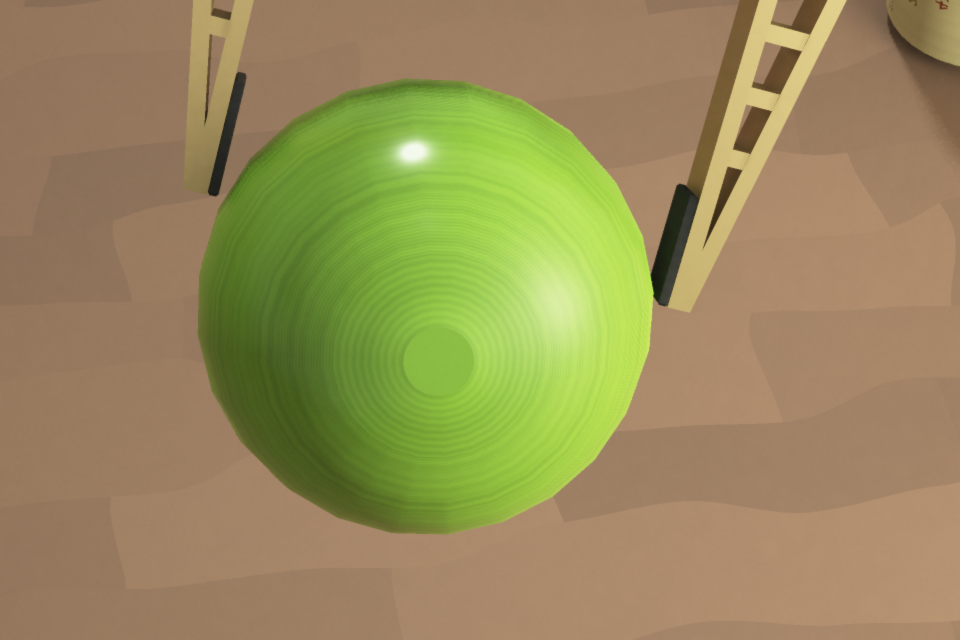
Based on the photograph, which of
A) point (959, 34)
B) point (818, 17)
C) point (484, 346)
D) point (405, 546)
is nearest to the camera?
point (484, 346)

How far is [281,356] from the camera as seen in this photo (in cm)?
34.5

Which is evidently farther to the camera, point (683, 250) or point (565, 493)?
point (565, 493)

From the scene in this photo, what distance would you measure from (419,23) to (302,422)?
44.2 cm

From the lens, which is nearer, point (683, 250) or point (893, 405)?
point (683, 250)

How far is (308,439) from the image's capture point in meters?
0.350

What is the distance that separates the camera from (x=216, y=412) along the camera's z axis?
0.655 metres

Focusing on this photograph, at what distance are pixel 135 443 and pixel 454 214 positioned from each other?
1.080 feet

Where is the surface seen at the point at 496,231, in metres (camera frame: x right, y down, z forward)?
(0.003, -0.014, 0.342)

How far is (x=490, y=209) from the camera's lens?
1.123 ft

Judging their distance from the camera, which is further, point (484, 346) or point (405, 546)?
point (405, 546)

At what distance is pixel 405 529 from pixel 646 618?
24.3cm

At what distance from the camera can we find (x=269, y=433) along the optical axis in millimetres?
355

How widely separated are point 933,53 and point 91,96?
30.1 cm

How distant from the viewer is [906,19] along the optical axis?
2.423 feet

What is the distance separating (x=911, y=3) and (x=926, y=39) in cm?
1.4

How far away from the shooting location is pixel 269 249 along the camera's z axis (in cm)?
34.7

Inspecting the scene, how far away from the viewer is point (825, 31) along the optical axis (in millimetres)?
369

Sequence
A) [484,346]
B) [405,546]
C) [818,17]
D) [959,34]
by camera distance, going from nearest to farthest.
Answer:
1. [484,346]
2. [818,17]
3. [405,546]
4. [959,34]

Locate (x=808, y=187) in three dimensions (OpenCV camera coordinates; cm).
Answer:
(11.1, -4.5, 70.7)

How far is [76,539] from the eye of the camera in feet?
2.053

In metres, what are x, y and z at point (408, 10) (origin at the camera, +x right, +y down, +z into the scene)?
(-0.027, -0.115, 0.777)

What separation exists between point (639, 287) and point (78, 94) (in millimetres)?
436
